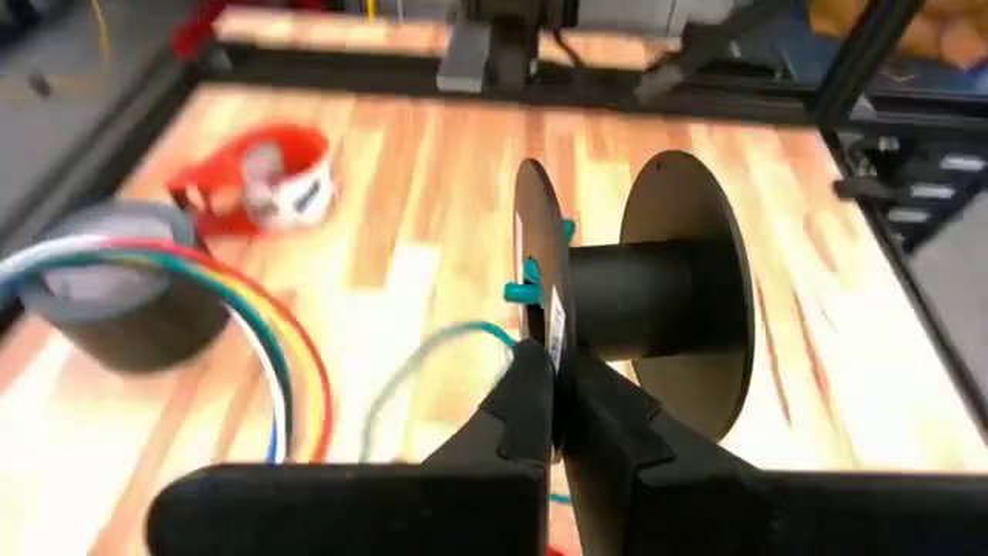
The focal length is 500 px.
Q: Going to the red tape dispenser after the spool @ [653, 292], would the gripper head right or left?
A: left
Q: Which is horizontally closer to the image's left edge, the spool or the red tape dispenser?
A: the red tape dispenser
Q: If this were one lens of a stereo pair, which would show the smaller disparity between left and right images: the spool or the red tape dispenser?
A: the red tape dispenser
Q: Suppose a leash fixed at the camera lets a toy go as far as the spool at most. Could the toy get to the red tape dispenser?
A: no
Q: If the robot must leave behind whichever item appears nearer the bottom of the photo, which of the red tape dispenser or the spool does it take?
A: the red tape dispenser
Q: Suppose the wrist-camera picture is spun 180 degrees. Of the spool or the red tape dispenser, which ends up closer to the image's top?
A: the spool
